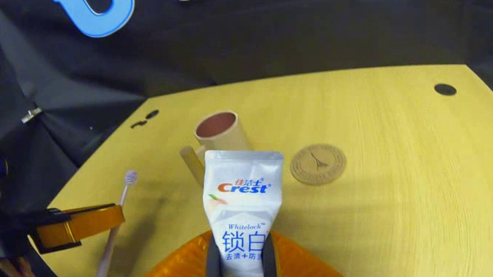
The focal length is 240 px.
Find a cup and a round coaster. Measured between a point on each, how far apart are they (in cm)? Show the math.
Cup: at (217, 124), depth: about 40.3 cm
Round coaster: at (317, 164), depth: about 35.1 cm
Offset across the image: about 17.6 cm
Depth offset = 40.3 - 35.1 = 5.2 cm
Straight-line distance = sqrt(offset across the image^2 + depth offset^2) = sqrt(17.6^2 + 5.2^2) = 18.4 cm
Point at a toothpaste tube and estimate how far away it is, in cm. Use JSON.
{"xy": [242, 171], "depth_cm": 13.8}
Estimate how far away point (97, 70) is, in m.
0.782
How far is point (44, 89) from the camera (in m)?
0.794
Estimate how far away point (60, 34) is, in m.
0.648
